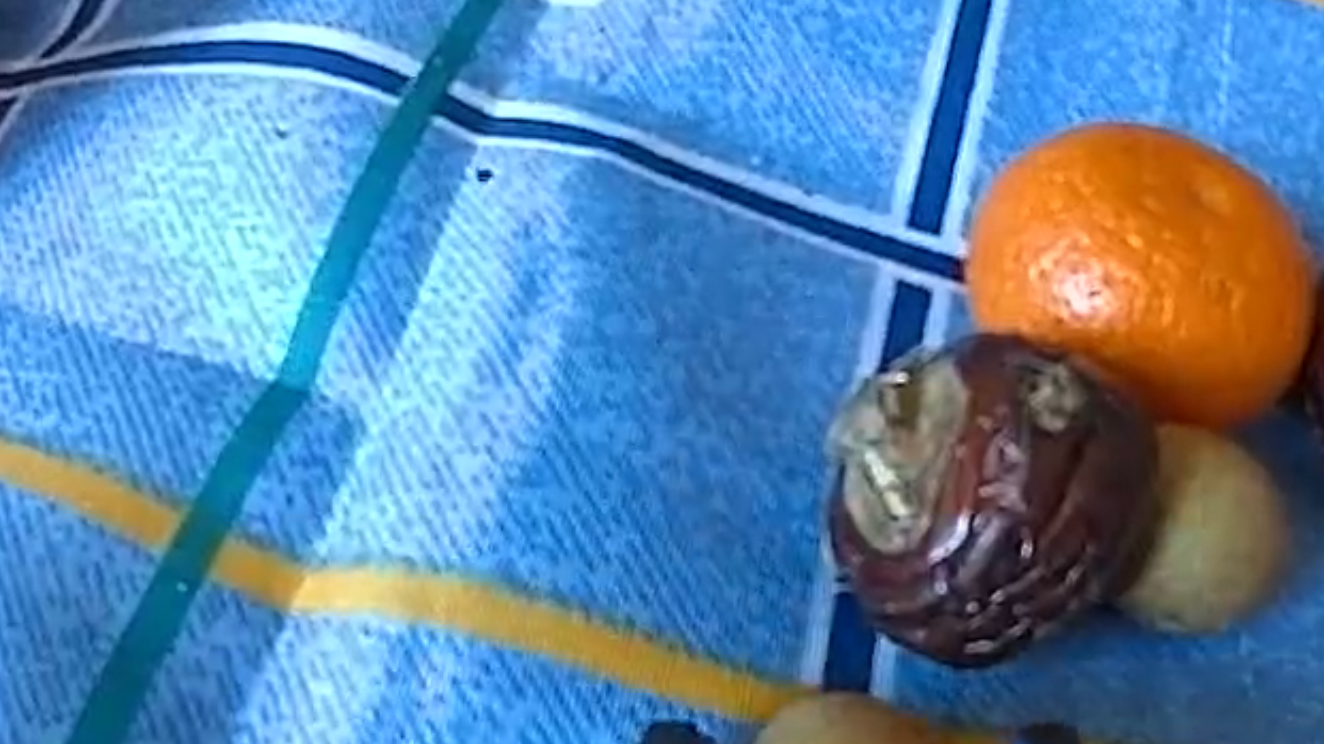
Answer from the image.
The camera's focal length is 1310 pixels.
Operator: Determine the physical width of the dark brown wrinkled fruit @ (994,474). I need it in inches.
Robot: 1.4 inches
